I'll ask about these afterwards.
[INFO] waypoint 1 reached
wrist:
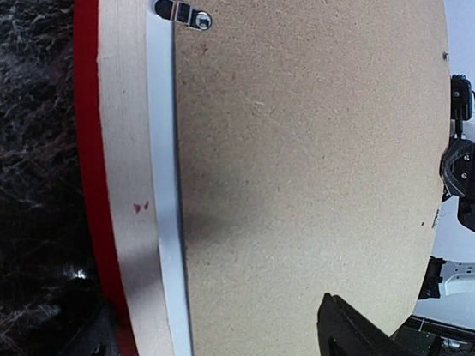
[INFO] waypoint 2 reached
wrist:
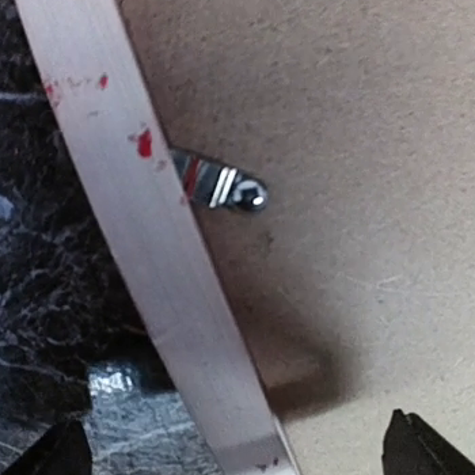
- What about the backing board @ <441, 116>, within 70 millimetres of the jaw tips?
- nope
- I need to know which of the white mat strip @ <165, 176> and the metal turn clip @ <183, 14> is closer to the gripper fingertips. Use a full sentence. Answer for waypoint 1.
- Out of the white mat strip @ <165, 176> and the metal turn clip @ <183, 14>, the TCP is closer to the white mat strip.
